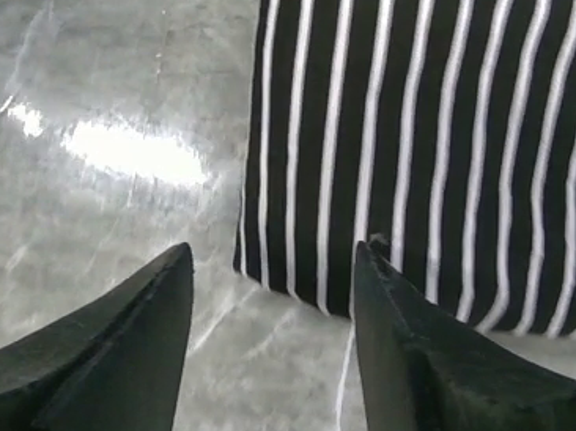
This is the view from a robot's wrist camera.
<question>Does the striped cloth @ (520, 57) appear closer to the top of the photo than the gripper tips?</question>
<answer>yes</answer>
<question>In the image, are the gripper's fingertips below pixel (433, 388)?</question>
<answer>no</answer>
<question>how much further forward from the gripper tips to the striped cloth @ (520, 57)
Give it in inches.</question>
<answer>2.3 inches</answer>
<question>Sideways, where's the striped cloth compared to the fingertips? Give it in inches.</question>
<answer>2.7 inches right</answer>
